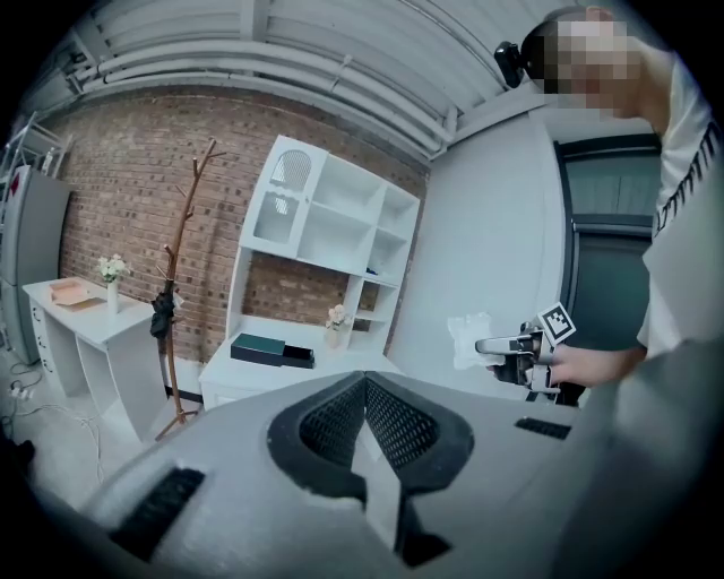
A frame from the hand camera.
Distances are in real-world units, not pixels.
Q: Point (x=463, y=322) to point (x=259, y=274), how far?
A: 1.179 m
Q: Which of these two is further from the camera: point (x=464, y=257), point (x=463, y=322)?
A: point (x=464, y=257)
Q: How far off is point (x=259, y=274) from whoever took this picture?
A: 1.059 m
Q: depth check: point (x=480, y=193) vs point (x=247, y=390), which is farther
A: point (x=480, y=193)
